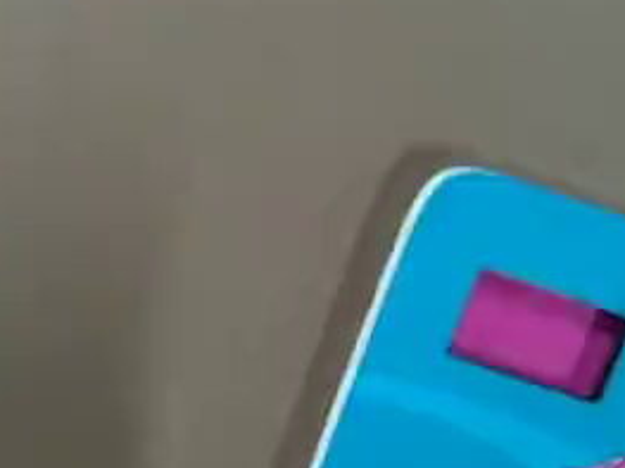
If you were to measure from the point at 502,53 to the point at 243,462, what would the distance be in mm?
75

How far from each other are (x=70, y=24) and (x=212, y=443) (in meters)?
0.07

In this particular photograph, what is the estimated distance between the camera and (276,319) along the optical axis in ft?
0.48

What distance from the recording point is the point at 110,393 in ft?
0.48

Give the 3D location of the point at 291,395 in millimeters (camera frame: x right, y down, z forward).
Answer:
(-4, 26, 148)

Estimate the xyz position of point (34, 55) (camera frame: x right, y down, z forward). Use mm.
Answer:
(-41, -26, 138)

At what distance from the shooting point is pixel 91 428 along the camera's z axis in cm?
14.6

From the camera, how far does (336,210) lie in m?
0.14

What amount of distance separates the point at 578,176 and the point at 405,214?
2.7 centimetres

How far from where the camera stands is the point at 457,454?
5.59 inches

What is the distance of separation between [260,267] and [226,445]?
30 mm

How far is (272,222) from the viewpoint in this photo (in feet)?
0.47

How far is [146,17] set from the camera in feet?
0.46

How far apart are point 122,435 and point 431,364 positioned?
0.05m

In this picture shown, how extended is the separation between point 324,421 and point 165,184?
4.4 centimetres

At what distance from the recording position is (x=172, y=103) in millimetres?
141

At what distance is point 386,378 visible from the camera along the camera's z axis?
0.14 meters

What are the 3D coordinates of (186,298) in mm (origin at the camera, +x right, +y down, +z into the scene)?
(-20, 10, 144)
